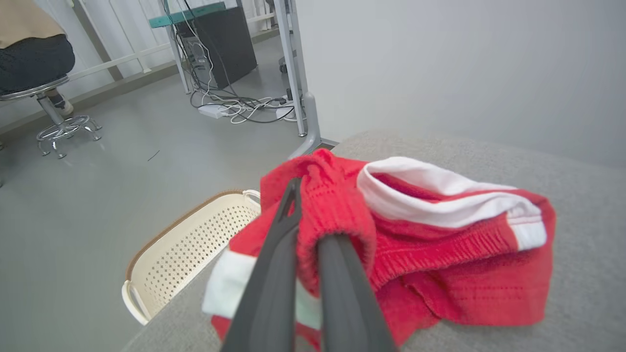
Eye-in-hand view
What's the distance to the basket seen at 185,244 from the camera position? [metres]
0.565 metres
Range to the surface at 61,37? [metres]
1.102 metres
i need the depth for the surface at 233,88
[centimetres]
168.1 centimetres
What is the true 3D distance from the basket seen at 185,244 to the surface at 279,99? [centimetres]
96.2 centimetres
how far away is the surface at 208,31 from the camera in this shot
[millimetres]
1420 millimetres
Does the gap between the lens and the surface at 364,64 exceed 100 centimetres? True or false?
False
